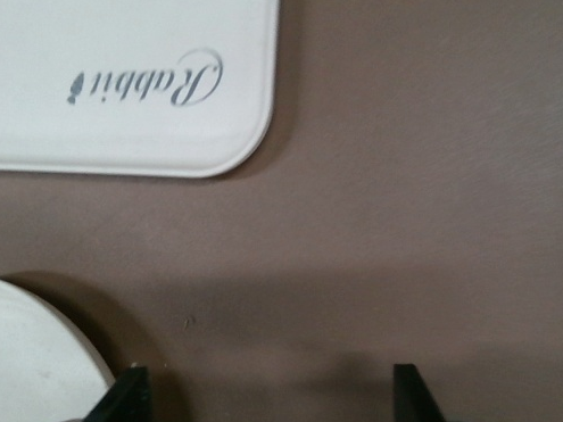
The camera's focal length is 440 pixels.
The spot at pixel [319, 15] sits 0.199 m from the camera.
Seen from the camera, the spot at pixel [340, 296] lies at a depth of 0.192 m.
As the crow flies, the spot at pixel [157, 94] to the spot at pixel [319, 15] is 0.086 m.
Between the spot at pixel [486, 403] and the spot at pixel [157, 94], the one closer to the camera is the spot at pixel [486, 403].
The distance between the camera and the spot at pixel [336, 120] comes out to 0.195 m.
